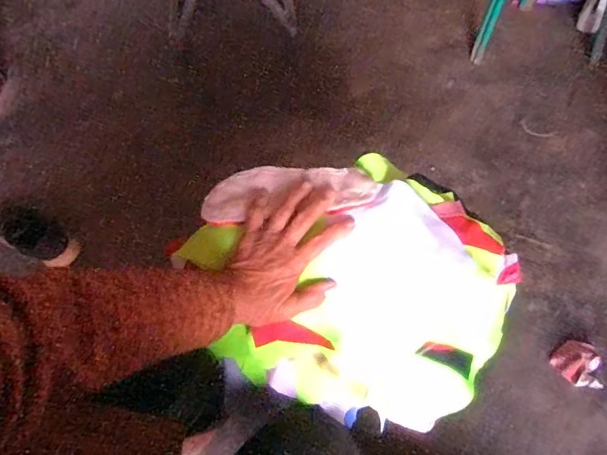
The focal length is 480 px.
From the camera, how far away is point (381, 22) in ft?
5.39

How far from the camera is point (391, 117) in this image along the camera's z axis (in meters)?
1.35

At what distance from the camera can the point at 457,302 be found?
1.618 feet

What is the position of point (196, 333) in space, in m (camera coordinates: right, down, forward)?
(-0.100, 0.099, 0.450)

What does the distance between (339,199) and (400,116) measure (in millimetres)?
911

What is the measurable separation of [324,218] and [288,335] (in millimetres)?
125

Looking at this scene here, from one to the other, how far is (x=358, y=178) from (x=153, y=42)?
1.23 meters

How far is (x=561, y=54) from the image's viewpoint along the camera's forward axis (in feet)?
4.55

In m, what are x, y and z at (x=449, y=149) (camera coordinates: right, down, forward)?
(0.381, -0.202, 1.250)

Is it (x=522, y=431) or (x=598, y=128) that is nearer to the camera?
(x=522, y=431)

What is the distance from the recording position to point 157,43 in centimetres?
149.6

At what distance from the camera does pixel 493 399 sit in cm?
92.5

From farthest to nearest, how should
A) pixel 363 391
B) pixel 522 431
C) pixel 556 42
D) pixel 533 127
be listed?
pixel 556 42 → pixel 533 127 → pixel 522 431 → pixel 363 391

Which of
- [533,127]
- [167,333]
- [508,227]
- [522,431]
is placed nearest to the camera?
[167,333]

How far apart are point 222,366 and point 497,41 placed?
133.0 cm

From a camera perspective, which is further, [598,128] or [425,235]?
[598,128]

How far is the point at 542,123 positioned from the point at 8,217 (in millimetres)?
1415

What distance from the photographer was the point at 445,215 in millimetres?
541

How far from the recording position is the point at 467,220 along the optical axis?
549mm

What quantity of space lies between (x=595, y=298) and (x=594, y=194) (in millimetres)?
255

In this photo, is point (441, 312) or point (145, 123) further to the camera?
point (145, 123)

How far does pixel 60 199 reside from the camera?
54.31 inches

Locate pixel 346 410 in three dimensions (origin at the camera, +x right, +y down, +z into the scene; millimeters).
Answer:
(45, 193, 505)
